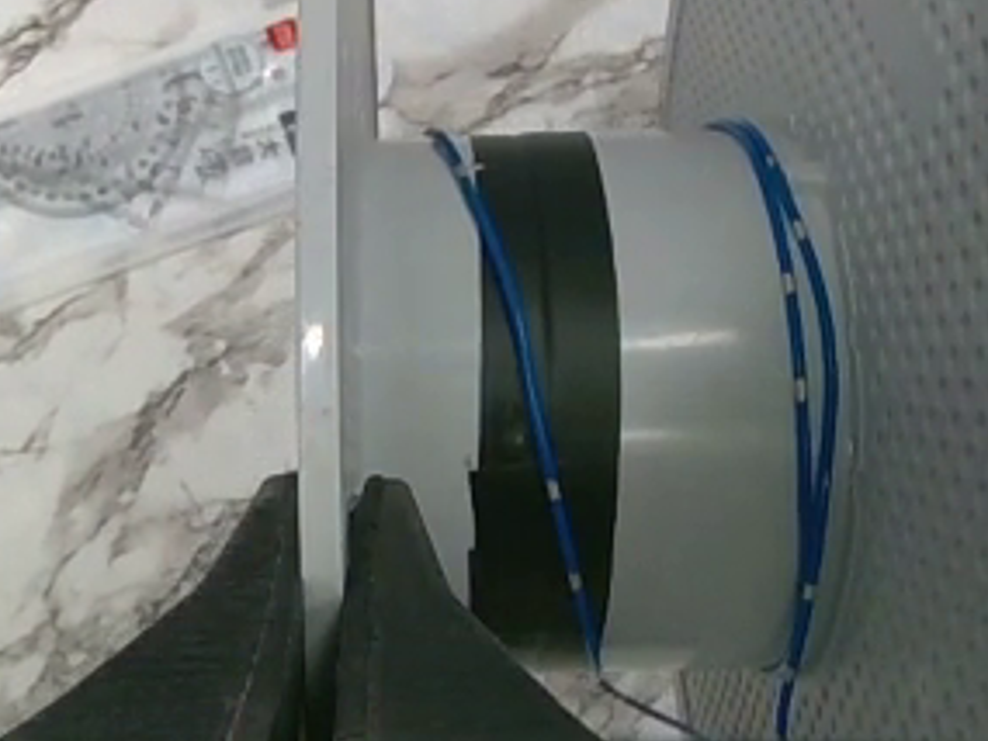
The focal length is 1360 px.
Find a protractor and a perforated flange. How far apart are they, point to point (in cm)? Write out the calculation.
Protractor: at (116, 164), depth ≈ 53.5 cm
Perforated flange: at (896, 143), depth ≈ 14.8 cm
Offset in the image plane ≈ 17.3 cm
Depth offset = 53.5 - 14.8 = 38.7 cm
Distance = √(offset in the image plane² + depth offset²) = √(17.3² + 38.7²) = 42.4 cm
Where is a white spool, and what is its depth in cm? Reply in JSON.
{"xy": [632, 399], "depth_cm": 16.6}
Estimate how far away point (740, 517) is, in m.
0.169
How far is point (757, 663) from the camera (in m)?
0.186
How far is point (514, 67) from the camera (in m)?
0.551
